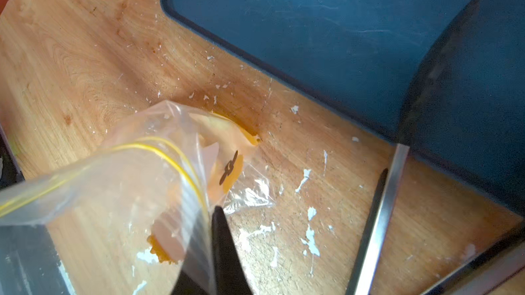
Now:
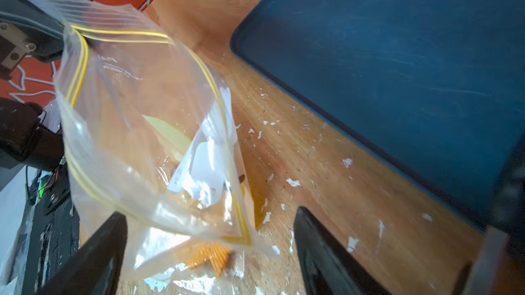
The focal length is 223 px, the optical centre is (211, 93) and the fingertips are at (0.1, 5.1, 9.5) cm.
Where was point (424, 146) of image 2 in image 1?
[350, 84]
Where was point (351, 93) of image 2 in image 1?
[291, 44]
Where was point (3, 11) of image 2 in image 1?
out of view
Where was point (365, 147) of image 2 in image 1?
[306, 94]
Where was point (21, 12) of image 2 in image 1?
out of view
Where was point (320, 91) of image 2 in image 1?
[264, 47]
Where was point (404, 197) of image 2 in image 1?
[339, 128]
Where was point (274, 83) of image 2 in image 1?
[218, 45]
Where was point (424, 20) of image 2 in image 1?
out of view
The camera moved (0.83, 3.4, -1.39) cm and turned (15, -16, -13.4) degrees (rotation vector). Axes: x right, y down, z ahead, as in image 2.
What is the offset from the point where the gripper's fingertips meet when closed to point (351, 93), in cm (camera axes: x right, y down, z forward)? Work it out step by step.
Match in image 1: (291, 44)
Lens distortion: small, but non-square pixels can throw off triangulation
Depth ~ 19.4 cm
Right of the camera = (x - centre x) * depth / focal length = (351 - 211) * 19.4 / 223 = 12.2 cm
Down from the camera = (y - centre y) * depth / focal length = (93 - 93) * 19.4 / 223 = 0.0 cm
Offset = (right, down, depth) - fingertips = (12.2, 0.0, 19.4) - (0.1, 5.1, 9.5) = (12.1, -5.1, 9.9) cm
Would the fingertips close on that exact spot? no
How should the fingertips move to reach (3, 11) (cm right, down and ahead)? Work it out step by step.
Match in image 1: out of view, so can't triangulate
Depth ~ 13.4 cm
Right of the camera ~ -12.5 cm
Down from the camera ~ -4.6 cm
Offset = (right, down, depth) - fingertips = (-12.5, -4.6, 13.4) - (0.1, 5.1, 9.5) = (-12.6, -9.7, 3.9) cm
Would the fingertips close on that exact spot? no
